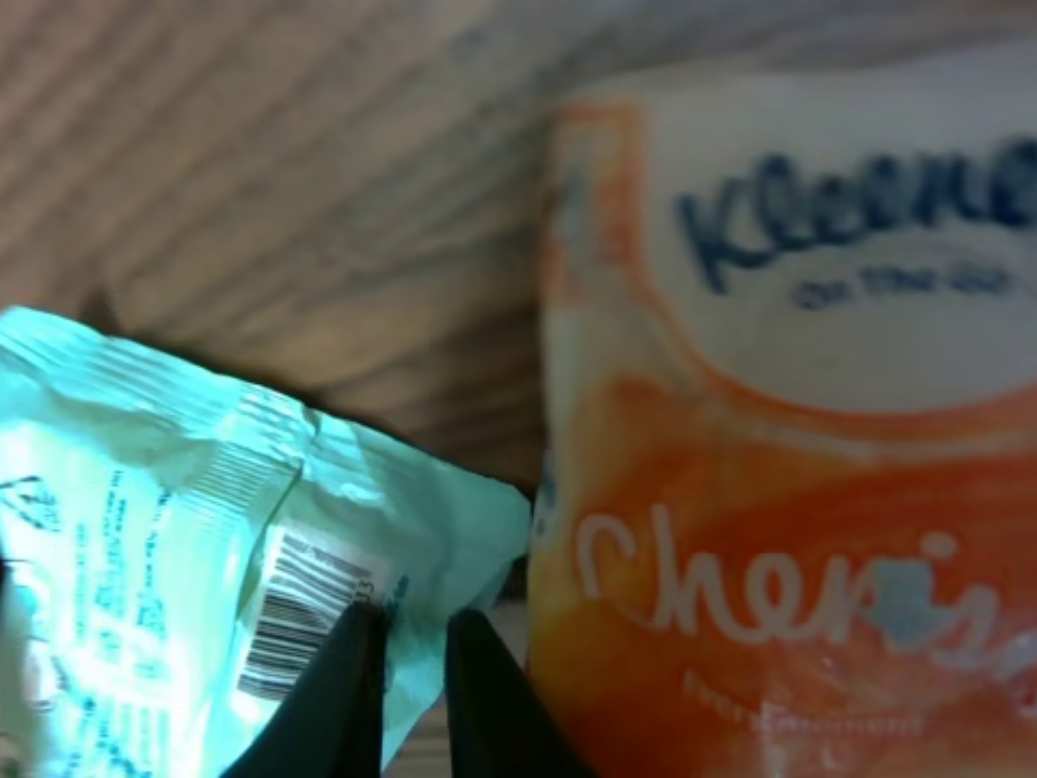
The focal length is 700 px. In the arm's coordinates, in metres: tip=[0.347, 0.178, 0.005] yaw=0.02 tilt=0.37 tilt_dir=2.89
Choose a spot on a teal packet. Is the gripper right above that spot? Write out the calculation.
Teal packet: pixel (206, 511)
Spot straight below the gripper: (422, 643)
Offset right in the picture ≈ -0.033 m
Offset up in the picture ≈ 0.015 m
Picture right, in the arm's axes = (cos(yaw), sin(yaw)) = (cos(0.02), sin(0.02)) = (1.000, 0.020)
Picture up, in the arm's axes = (-sin(yaw), cos(yaw)) = (-0.020, 1.000)
Move = offset right × picture right + offset up × picture up = -0.033 × (1.000, 0.020) + 0.015 × (-0.020, 1.000) = (-0.033, 0.014) m
Target = tip + move = (0.347, 0.178) + (-0.033, 0.014) = (0.314, 0.192) m
Distance to move = √((-0.033)² + 0.014²) = 0.036 m
Lined up (within 0.02 m)? 0.036 ≥ 0.02, so no
